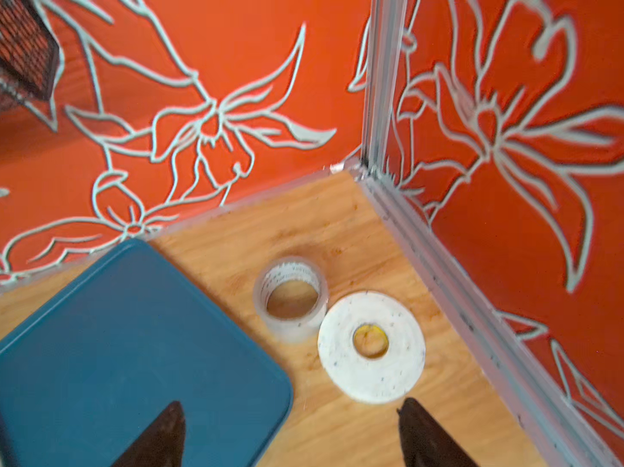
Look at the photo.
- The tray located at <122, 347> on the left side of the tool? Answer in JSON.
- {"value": true}
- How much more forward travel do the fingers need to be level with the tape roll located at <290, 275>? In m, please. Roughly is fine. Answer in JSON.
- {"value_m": 0.28}
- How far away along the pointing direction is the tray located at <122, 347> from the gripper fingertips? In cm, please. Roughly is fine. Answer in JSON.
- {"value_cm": 23}
